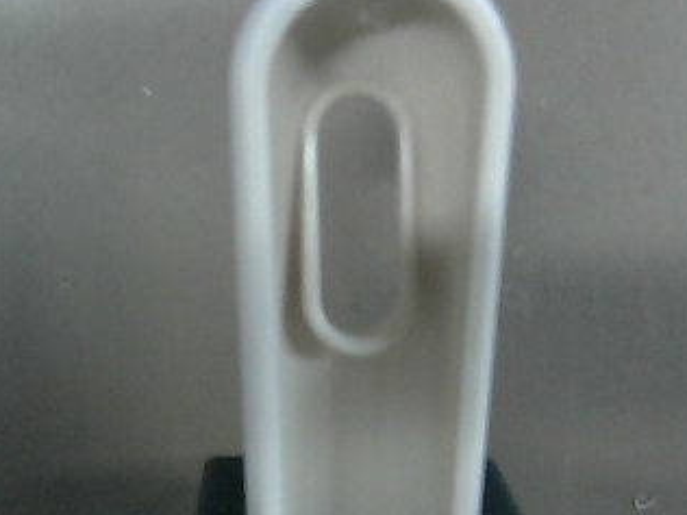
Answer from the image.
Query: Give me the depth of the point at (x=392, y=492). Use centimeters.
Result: About 14.7cm
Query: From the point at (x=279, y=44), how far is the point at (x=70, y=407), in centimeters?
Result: About 10.1cm
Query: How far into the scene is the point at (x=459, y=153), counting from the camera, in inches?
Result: About 5.3in
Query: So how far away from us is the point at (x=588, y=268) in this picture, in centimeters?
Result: About 20.1cm
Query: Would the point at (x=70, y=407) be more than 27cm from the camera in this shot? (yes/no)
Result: No
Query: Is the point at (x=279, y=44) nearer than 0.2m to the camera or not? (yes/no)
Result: Yes
